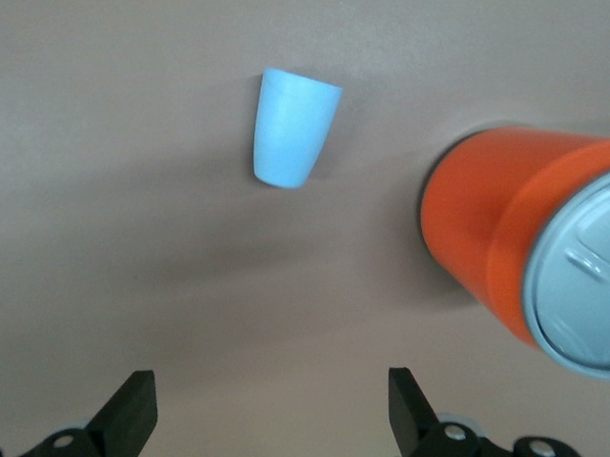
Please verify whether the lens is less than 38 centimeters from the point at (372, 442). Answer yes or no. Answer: No.
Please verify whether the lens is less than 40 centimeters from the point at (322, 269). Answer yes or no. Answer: No.
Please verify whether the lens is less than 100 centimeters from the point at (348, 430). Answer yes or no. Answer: Yes.
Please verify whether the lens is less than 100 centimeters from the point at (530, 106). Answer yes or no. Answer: Yes.
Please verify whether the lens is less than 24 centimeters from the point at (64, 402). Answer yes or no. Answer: No.
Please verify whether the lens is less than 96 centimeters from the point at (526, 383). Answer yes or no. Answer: Yes.
